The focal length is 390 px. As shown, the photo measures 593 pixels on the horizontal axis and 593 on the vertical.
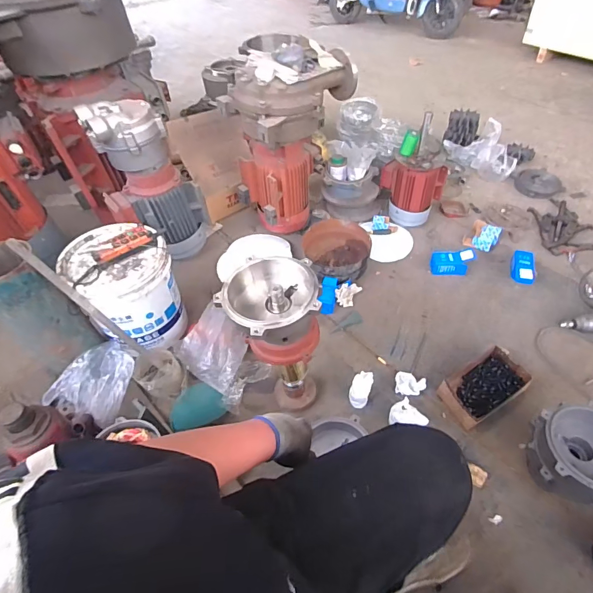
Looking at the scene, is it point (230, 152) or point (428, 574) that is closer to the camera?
point (428, 574)

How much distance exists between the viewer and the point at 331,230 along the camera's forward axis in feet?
4.730

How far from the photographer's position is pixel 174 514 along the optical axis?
0.229 metres

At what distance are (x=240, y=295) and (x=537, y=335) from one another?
96.2 centimetres

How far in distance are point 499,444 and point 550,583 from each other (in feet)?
0.960

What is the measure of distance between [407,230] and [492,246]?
333 millimetres

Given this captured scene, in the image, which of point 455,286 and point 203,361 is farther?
point 455,286

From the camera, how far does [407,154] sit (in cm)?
141.1

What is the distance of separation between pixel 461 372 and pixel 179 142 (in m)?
1.330

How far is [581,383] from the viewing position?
3.510ft

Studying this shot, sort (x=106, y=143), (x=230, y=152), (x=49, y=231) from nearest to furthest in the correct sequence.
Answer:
(x=106, y=143) < (x=49, y=231) < (x=230, y=152)

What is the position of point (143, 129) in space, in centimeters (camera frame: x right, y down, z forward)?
(-44.5, -49.0, 117.4)

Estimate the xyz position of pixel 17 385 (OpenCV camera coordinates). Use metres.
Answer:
(-0.808, 0.261, 1.194)

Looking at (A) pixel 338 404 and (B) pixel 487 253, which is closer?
(A) pixel 338 404

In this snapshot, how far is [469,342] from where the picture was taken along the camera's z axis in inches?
47.94

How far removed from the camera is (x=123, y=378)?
109.0 centimetres

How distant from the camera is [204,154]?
159.8 cm

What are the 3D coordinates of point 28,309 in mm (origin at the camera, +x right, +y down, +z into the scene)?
(-645, 30, 989)

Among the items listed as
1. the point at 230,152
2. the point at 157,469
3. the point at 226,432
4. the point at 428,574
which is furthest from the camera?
the point at 230,152

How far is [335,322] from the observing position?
4.150 ft

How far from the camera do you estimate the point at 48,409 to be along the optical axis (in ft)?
2.991

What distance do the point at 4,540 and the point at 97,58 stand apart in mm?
1383

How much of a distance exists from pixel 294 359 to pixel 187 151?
110.4cm
